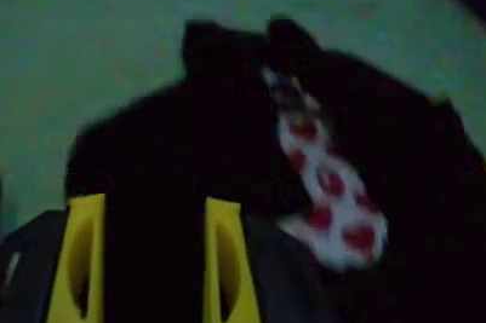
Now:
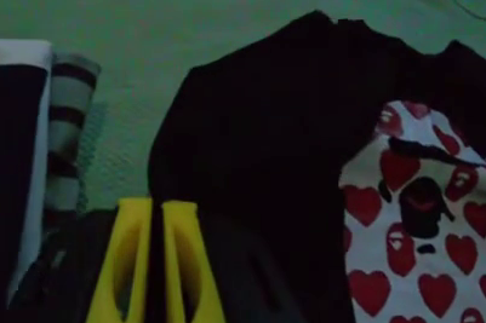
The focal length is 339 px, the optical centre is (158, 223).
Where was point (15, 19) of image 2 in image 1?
out of view
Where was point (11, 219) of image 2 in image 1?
out of view
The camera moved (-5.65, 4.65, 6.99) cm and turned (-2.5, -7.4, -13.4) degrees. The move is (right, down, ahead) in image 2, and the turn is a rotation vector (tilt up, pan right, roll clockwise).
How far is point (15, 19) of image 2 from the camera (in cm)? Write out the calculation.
Same point in image 1: out of view, so can't triangulate
Depth by eye: about 47.6 cm
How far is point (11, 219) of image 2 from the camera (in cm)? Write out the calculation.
Same point in image 1: out of view, so can't triangulate
Depth by eye: about 19.9 cm
